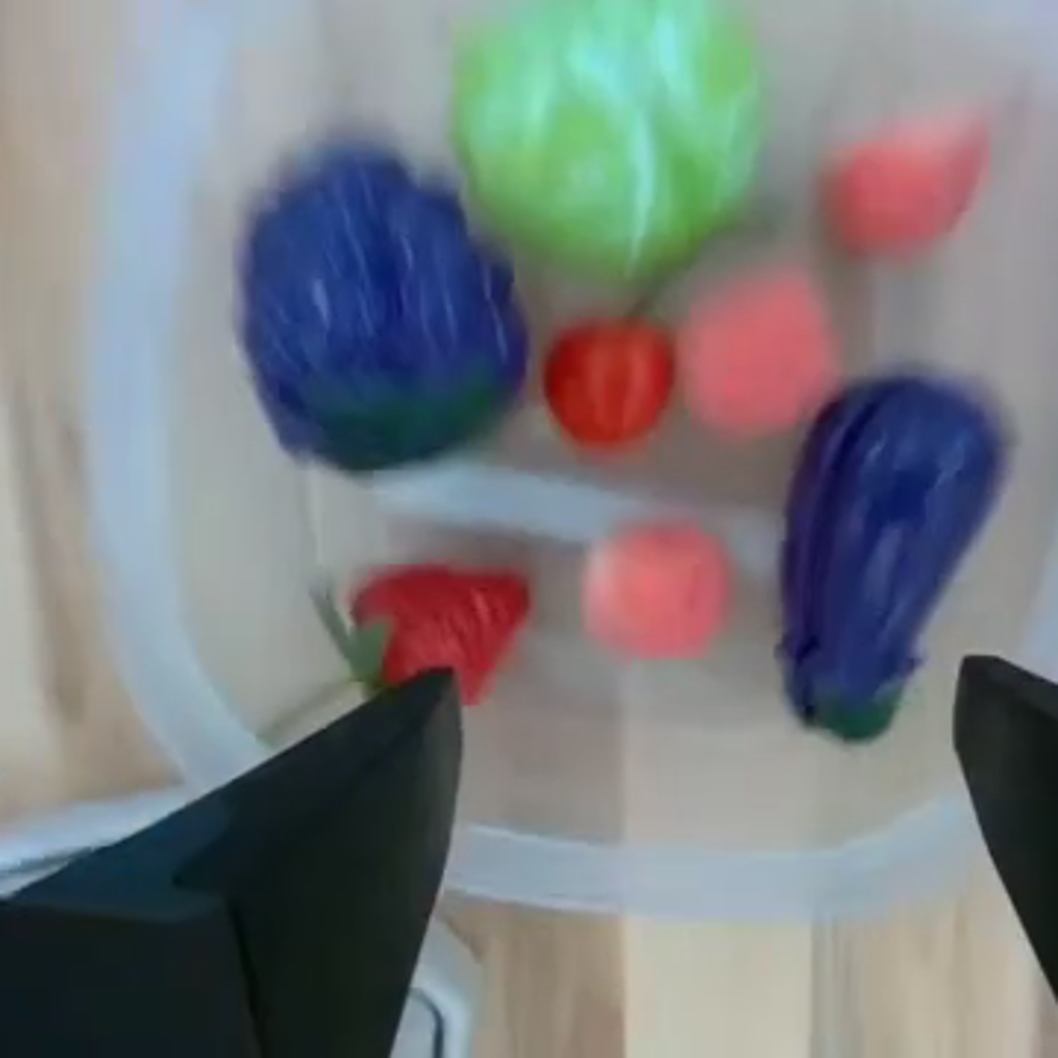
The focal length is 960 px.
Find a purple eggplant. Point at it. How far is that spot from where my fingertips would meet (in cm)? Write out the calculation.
Where the fingertips would meet: pixel (706, 705), depth ≈ 11.0 cm
Purple eggplant: pixel (880, 545), depth ≈ 16.5 cm
Ahead = object depth - fingertip depth = 16.5 - 11.0 = 5.5 cm
Right of the fingertips ≈ 3.5 cm
Down from the fingertips ≈ -1.8 cm
Distance = sqrt(ahead^2 + right^2 + down^2) = sqrt(5.5^2 + 3.5^2 + (-1.8)^2) = 6.8 cm
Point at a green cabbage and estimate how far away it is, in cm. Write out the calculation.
Pixel: (609, 133)
Opposite edges: (454, 145), (759, 145)
Size in the image = 759 - 454 = 305 px
Physical size ≈ 4.8 cm
Distance = focal length * physical size / size in the image = 960 * 4.8 / 305 = 15.1 cm
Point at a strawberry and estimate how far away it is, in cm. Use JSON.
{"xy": [439, 621], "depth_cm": 17.5}
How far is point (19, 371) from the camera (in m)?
0.203
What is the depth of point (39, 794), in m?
0.220
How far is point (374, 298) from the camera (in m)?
0.146
